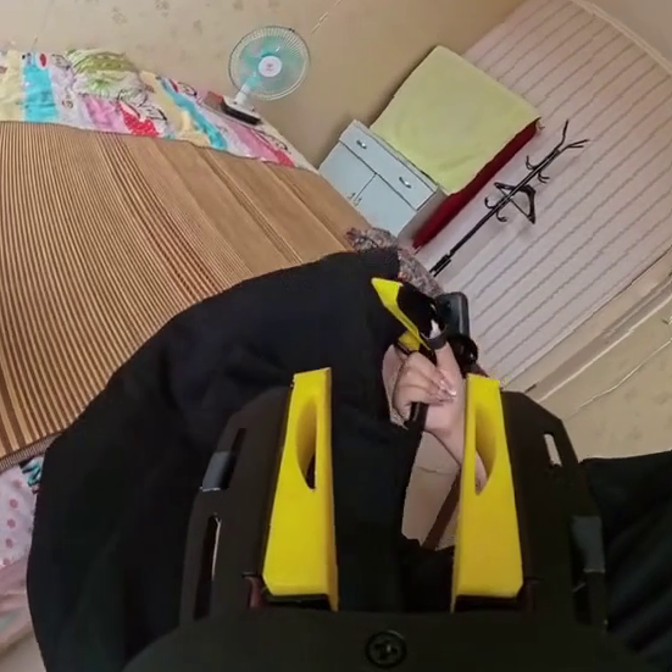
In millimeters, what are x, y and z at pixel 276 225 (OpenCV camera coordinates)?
(-169, -304, 931)

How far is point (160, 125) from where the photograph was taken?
37.61 inches

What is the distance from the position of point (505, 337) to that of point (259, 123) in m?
2.289

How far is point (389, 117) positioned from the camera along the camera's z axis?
2299mm

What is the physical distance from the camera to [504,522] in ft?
0.203

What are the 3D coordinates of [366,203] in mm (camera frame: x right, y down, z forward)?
(192, -956, 2394)

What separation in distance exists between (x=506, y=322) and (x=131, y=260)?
2.624 meters

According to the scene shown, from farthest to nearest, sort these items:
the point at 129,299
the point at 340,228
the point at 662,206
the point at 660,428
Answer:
the point at 662,206 > the point at 340,228 > the point at 660,428 > the point at 129,299

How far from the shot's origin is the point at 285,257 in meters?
0.842

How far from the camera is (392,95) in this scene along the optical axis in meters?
2.312

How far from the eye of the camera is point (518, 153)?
2.168 meters

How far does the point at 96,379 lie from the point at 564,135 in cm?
300.9

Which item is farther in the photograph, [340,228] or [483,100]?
[483,100]

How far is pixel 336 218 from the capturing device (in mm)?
1253

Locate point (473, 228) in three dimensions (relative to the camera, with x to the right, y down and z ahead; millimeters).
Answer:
(1000, -832, 2392)

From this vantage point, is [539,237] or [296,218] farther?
[539,237]

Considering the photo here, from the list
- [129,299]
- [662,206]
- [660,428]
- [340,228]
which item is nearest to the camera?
[129,299]

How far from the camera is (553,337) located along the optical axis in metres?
2.365

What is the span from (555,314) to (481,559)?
2829 mm

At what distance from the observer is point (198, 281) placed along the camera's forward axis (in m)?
0.582

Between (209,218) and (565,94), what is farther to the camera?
(565,94)

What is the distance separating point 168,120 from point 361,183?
1.597 m

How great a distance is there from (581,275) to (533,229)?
509 mm
